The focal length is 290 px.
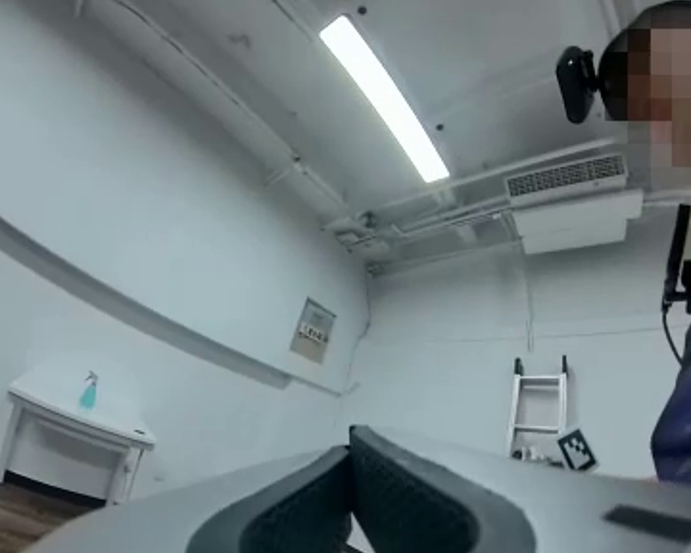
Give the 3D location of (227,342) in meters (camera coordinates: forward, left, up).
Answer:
(2.128, 0.920, -0.515)

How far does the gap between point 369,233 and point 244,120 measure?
1.669m

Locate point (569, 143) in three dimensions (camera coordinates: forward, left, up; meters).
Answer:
(1.951, -1.859, 1.123)

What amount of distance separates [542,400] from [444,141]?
7.344 ft

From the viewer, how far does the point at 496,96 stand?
6.068 ft

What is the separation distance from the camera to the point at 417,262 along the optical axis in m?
3.317

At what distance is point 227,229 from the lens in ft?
7.469

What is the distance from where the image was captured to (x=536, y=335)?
2.131 metres

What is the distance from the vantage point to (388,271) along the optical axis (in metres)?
3.577

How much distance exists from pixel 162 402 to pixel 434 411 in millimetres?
2183

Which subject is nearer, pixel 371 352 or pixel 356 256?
pixel 371 352

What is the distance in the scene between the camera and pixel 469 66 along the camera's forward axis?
5.702ft

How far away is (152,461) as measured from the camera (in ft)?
5.362

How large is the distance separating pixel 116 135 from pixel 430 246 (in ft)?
10.448

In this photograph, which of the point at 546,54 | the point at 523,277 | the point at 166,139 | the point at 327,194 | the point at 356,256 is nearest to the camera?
the point at 546,54

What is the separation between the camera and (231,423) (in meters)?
2.170

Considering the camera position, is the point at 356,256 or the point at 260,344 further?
the point at 356,256

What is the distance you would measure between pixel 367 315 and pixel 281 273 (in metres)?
1.288

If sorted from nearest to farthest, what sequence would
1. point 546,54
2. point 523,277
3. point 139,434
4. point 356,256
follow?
point 139,434, point 546,54, point 523,277, point 356,256

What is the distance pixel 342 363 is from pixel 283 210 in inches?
67.88

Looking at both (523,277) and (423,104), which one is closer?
(423,104)

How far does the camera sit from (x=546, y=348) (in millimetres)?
2023

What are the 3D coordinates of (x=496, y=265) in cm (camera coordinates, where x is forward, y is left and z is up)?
(271.5, -150.8, 11.1)
